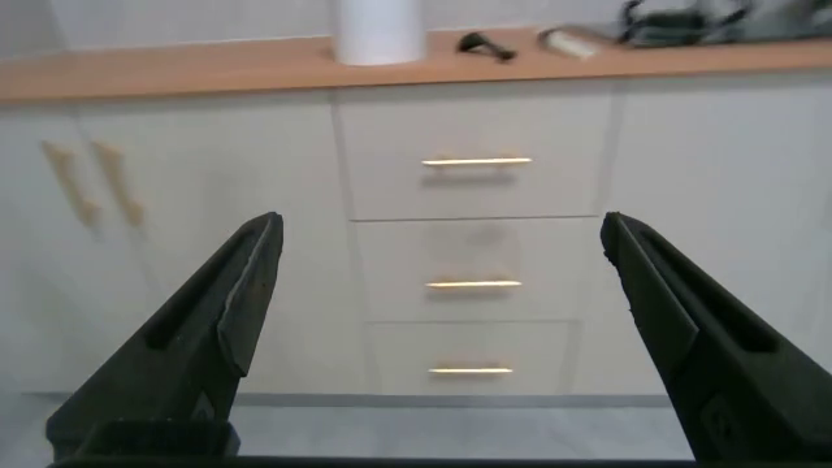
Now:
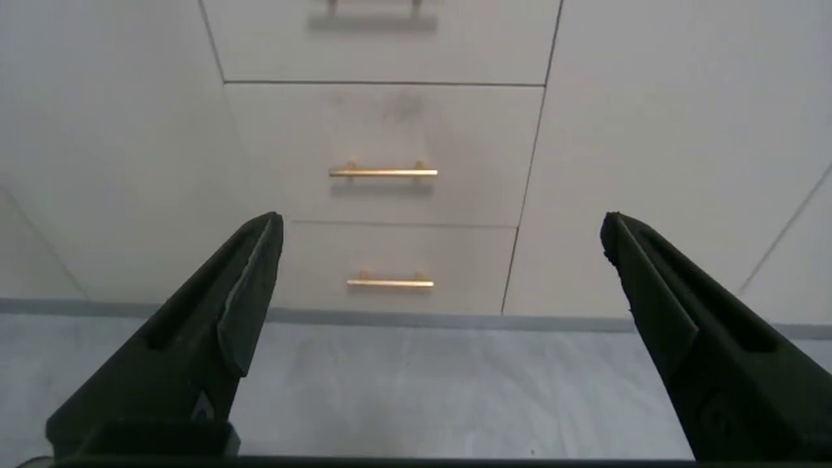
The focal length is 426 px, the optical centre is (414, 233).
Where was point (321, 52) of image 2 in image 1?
[431, 203]
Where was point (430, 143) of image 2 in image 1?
[509, 261]
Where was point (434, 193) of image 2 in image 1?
[511, 297]
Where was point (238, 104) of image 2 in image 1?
[362, 240]
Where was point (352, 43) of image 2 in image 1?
[455, 196]
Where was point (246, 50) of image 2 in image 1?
[374, 203]
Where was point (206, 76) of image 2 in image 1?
[341, 221]
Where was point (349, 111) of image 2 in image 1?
[447, 241]
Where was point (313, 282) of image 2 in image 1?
[401, 372]
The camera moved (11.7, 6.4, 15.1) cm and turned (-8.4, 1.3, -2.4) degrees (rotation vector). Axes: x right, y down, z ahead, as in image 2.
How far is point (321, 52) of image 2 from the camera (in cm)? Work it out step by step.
Match in image 1: (431, 203)
Lens distortion: small
Without the rotation = (431, 203) rotated by (8.4, -1.3, 2.4) degrees = (424, 140)
Disparity in x = 424 - 321 = 103 px
Pixels from centre = 424 - 414 = 10 px
Depth = (focal length * move right - pixels from centre * move ahead) / disparity = (426 * 11.7 - 10 * 15.1) / 103 = (4984.2 - 151) / 103 = 4833.2 / 103 = 46.9 cm
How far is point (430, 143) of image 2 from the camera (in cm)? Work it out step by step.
Match in image 1: (509, 261)
Lens distortion: small
Without the rotation = (509, 261) rotated by (8.4, -1.3, 2.4) degrees = (499, 202)
Disparity in x = 499 - 430 = 69 px
Pixels from centre = 499 - 414 = 85 px
Depth = (focal length * move right - pixels from centre * move ahead) / disparity = (426 * 11.7 - 85 * 15.1) / 69 = (4984.2 - 1283.5) / 69 = 3700.7 / 69 = 53.6 cm
